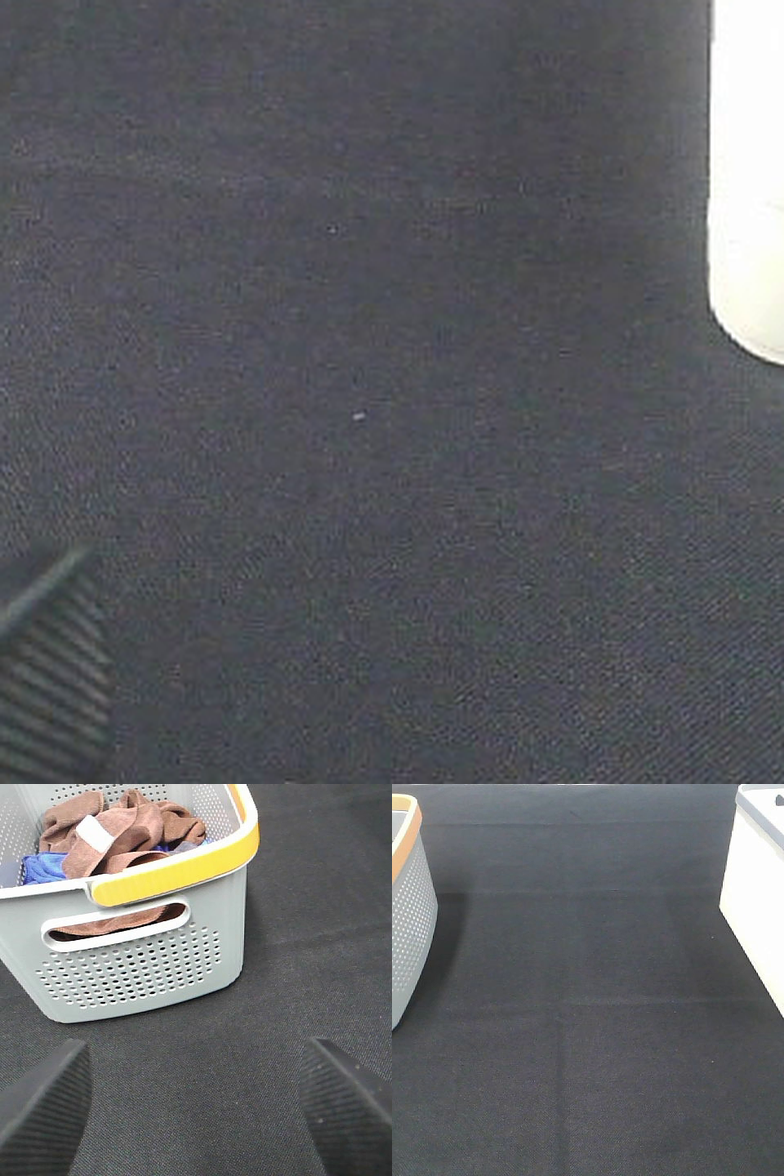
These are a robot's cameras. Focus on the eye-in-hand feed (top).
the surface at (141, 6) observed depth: 0.506 m.
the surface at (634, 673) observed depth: 0.346 m.
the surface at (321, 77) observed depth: 0.480 m.
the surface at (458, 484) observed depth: 0.381 m.
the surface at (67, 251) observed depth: 0.439 m.
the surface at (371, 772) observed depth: 0.337 m.
